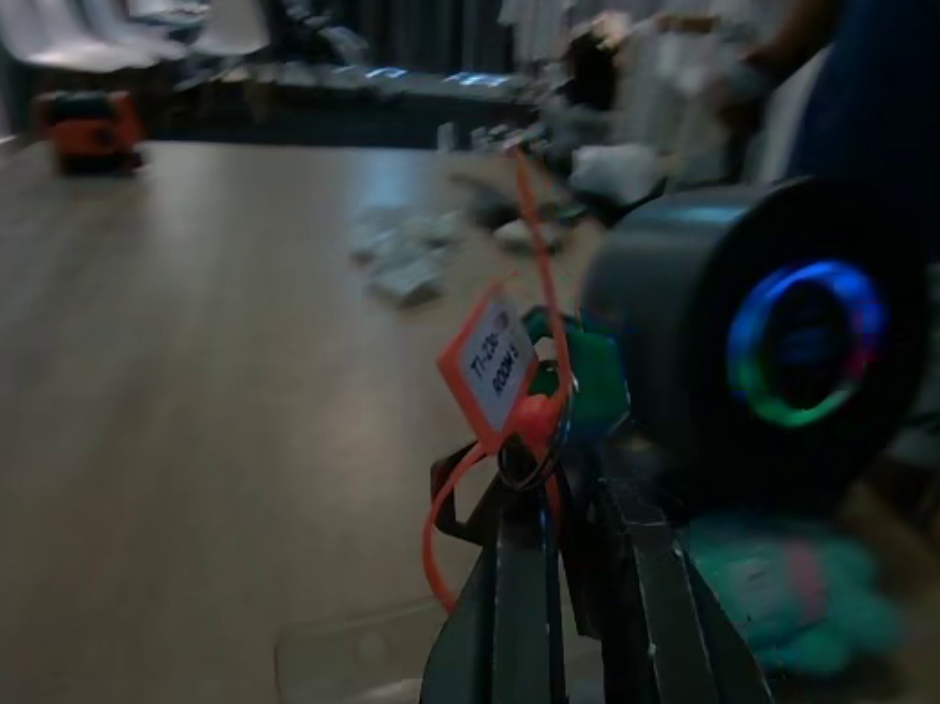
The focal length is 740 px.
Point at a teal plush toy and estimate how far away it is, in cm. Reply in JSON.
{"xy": [791, 582], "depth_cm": 31.2}
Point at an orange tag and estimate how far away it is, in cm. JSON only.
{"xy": [487, 364], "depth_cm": 10.1}
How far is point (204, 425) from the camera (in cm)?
43.6
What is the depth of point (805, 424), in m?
0.344
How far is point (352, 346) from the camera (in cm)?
53.8
